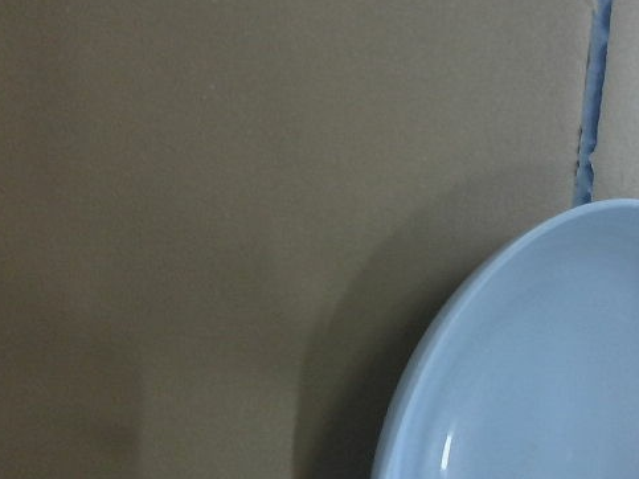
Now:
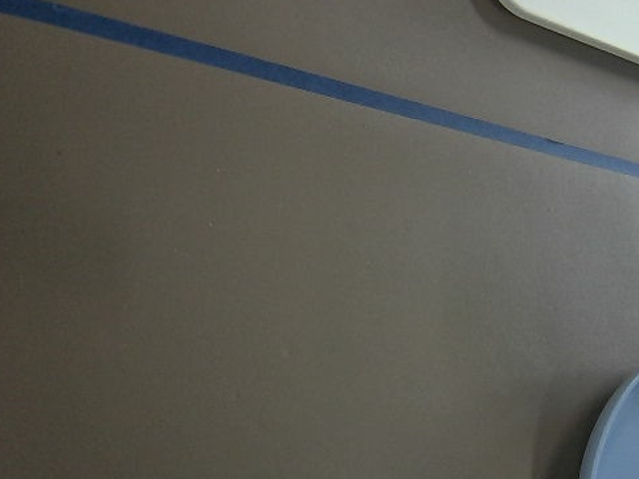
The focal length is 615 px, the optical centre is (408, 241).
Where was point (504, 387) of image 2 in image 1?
[246, 245]
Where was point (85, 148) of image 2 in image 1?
out of view
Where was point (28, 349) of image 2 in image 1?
out of view
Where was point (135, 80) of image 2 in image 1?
out of view
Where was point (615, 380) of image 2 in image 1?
[491, 249]
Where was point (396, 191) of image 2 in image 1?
out of view
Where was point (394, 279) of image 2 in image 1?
out of view
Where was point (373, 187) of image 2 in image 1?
out of view
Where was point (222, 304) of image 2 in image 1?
out of view
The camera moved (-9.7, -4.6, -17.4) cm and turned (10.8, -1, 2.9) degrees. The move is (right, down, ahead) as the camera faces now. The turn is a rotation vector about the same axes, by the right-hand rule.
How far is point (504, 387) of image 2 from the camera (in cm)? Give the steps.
In image 1: (246, 245)
Lens distortion: small
Corrected for the turn = (246, 245) rotated by (-10.8, 1, -2.9) degrees = (258, 370)
Parallax in x = 258 - 504 = -246 px
Pixels from centre = 258 - 408 = -150 px
Depth = (focal length * move right - pixels from centre * move ahead) / parallax = (615 * (-9.7) - (-150) * (-17.4)) / (-246) = (-5965.5 - 2610) / (-246) = -8575.5 / (-246) = 34.9 cm
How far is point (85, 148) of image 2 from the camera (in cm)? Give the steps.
In image 1: out of view, so can't triangulate
Estimated depth: about 25.7 cm
